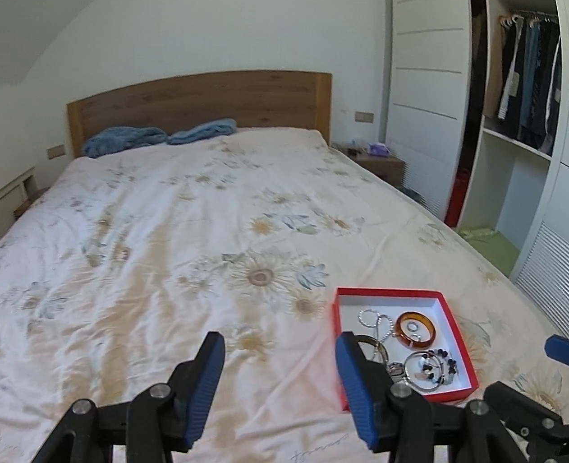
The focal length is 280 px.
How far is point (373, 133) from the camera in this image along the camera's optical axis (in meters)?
2.128

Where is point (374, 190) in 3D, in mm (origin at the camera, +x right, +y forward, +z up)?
(332, 982, 158)

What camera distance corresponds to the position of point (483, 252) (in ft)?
4.411

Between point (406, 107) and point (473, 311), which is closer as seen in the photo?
point (473, 311)

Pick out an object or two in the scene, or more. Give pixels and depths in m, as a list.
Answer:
- red tray [460, 349]: 0.347 m
- bed [176, 231]: 0.671 m

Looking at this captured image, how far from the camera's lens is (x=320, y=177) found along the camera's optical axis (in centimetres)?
108.3

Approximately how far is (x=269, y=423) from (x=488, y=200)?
1.888 m

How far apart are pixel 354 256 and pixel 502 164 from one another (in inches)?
62.05

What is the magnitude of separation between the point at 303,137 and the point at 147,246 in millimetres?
1203

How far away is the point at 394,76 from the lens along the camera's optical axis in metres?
1.779

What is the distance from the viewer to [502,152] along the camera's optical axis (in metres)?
1.309

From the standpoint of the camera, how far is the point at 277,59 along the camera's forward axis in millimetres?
1656

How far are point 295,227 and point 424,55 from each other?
166.6 cm

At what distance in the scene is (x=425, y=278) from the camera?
1.707 ft

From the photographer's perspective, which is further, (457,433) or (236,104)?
(236,104)

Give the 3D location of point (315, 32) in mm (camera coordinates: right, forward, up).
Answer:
(221, 1607, 1443)

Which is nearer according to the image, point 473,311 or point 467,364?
point 467,364

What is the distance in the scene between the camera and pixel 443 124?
1.426 meters
